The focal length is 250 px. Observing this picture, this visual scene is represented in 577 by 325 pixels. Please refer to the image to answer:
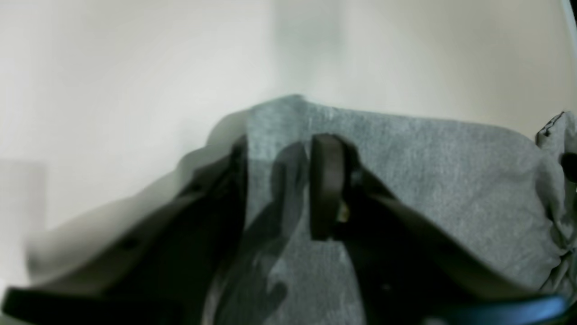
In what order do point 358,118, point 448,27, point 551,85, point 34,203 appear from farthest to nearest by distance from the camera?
1. point 551,85
2. point 448,27
3. point 358,118
4. point 34,203

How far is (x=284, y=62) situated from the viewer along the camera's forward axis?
5.45 inches

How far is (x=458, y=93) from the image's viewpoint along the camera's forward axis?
0.743 feet

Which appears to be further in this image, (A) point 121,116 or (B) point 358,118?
(B) point 358,118

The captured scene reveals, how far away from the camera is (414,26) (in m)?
0.192

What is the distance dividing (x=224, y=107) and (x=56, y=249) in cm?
8.9

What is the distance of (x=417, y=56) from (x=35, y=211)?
24.6 cm

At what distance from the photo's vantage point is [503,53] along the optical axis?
268 millimetres

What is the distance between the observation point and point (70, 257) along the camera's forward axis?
96mm

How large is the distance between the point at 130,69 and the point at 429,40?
0.217 m

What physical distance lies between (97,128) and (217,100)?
5.1cm

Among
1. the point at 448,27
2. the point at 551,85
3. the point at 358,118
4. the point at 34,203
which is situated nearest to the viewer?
the point at 34,203

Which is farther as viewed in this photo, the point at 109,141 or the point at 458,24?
the point at 458,24

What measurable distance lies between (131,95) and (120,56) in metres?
0.016

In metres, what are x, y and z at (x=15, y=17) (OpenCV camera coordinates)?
(-0.100, -0.053, 0.085)

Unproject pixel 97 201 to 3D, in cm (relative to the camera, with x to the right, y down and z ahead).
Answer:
(-8.0, 1.5, 9.9)

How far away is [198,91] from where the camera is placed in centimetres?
11.7

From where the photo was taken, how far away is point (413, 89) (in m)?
0.194

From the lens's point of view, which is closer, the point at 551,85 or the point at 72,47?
the point at 72,47

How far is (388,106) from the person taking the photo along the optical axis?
0.180 m

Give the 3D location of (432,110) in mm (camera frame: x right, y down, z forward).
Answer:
(117, -46, 205)

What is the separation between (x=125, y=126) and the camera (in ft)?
0.338
